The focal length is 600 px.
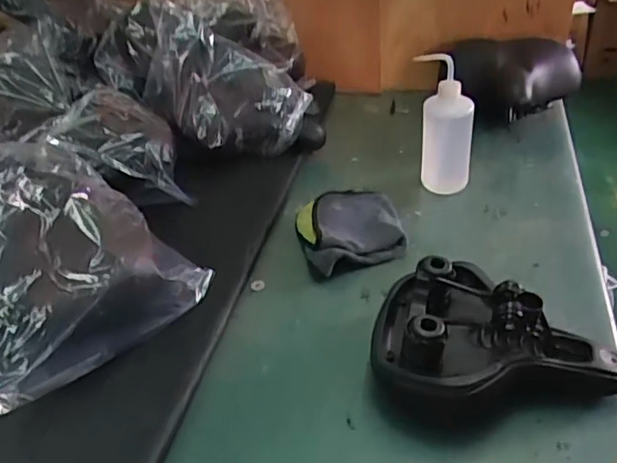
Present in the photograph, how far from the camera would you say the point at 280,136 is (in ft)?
3.07

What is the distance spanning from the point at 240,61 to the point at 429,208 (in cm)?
38.3

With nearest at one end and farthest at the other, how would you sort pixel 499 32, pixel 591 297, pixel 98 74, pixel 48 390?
pixel 48 390
pixel 591 297
pixel 98 74
pixel 499 32

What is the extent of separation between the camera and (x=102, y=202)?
2.304 feet

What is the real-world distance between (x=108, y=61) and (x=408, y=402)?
784mm

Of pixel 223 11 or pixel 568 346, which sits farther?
pixel 223 11

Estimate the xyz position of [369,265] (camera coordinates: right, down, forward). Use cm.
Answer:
(8.0, 4.4, 76.8)

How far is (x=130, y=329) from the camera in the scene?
2.127 ft

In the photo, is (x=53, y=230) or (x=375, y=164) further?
(x=375, y=164)

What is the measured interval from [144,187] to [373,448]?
1.609 feet

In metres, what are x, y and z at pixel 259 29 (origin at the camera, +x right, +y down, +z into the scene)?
(-0.088, -0.365, 1.082)

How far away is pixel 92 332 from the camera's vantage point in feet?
2.04

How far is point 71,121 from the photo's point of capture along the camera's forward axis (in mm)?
908

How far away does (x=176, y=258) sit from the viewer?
2.381 feet

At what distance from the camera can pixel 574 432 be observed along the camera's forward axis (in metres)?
0.56

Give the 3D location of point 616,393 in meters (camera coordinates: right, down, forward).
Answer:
(0.298, 0.157, 0.558)

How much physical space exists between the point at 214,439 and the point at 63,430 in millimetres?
140

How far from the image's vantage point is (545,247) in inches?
30.45

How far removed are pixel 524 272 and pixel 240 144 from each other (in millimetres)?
470

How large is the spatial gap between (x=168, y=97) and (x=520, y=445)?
0.71 m

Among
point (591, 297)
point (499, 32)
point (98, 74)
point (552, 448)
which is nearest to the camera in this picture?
point (552, 448)

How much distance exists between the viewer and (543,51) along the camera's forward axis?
3.390 ft

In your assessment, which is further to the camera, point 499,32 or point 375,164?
point 499,32
